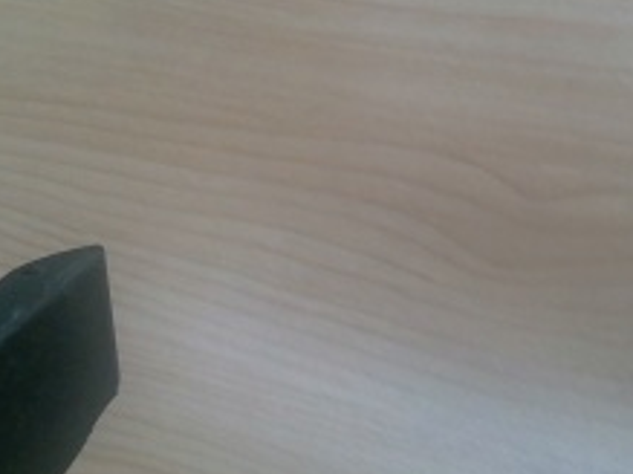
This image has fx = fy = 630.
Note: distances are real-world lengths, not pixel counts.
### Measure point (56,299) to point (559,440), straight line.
~106 millimeters

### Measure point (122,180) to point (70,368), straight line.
~157 millimeters

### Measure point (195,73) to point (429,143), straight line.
~111 millimeters

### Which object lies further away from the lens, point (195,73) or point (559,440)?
point (195,73)

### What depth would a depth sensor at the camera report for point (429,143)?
~200 millimeters

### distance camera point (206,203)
~207 millimeters

